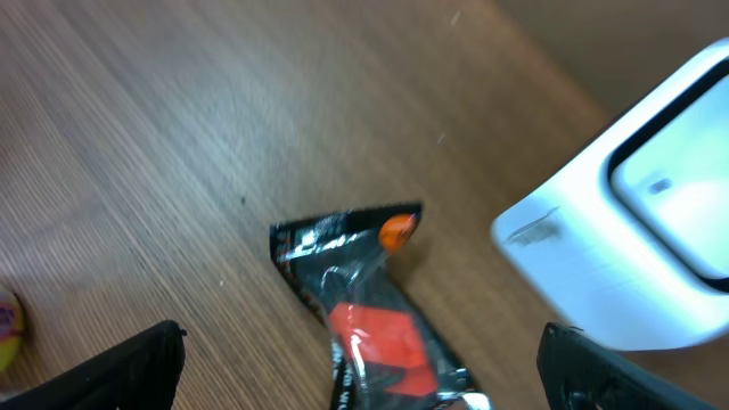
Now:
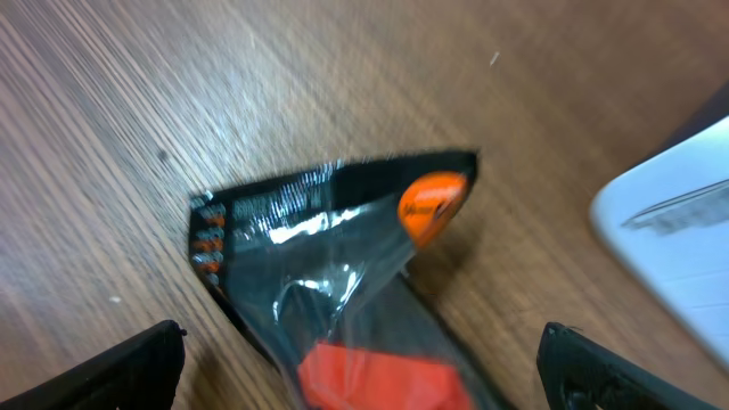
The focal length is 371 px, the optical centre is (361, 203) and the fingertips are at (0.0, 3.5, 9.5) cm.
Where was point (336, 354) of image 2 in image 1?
[349, 306]
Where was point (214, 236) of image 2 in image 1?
[285, 247]
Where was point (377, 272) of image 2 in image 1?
[369, 266]
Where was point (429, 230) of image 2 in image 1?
[395, 245]
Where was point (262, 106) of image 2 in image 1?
[301, 170]
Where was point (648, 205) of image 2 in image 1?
[515, 229]
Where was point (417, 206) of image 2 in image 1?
[388, 233]
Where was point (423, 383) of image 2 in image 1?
[393, 321]
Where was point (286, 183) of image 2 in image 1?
[322, 221]
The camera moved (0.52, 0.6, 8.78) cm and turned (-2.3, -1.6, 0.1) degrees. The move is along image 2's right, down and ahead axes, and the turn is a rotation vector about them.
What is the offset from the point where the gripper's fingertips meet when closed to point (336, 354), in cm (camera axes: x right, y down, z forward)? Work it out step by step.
Match in image 1: (349, 306)
Lens distortion: small
Without the rotation = (349, 306) rotated by (2.3, 1.6, -0.1) degrees = (360, 290)
Shift in y = 290 - 354 = -64 px
Pixels from centre = 290 - 203 = 87 px
Depth = (focal length * move down - pixels from centre * move ahead) / shift = (371 * 0.6 - 87 * 8.78) / (-64) = (222.6 - 763.86) / (-64) = -541.26 / (-64) = 8.5 cm
Right of the camera = (x - centre x) * depth / focal length = (336 - 361) * 8.5 / 371 = -0.6 cm
Down from the camera = (y - centre y) * depth / focal length = (354 - 203) * 8.5 / 371 = 3.5 cm
Offset = (right, down, depth) - fingertips = (-0.6, 3.5, 8.5) - (0.0, 3.5, 9.5) = (-0.6, 0.0, -1.0) cm
Between the fingers? yes
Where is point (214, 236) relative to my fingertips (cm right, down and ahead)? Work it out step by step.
Match in image 1: (285, 247)
Lens distortion: small
Without the rotation = (285, 247) rotated by (2.3, 1.6, -0.1) degrees = (296, 232)
Shift in x = 296 - 214 = 82 px
Pixels from centre = 296 - 361 = -65 px
Depth = (focal length * move right - pixels from centre * move ahead) / shift = (371 * 0.52 - (-65) * 8.78) / 82 = (192.92 - (-570.7)) / 82 = 763.62 / 82 = 9.3 cm
Right of the camera = (x - centre x) * depth / focal length = (214 - 361) * 9.3 / 371 = -3.7 cm
Down from the camera = (y - centre y) * depth / focal length = (236 - 203) * 9.3 / 371 = 0.8 cm
Offset = (right, down, depth) - fingertips = (-3.7, 0.8, 9.3) - (0.0, 3.5, 9.5) = (-3.7, -2.7, -0.2) cm
Between the fingers? no
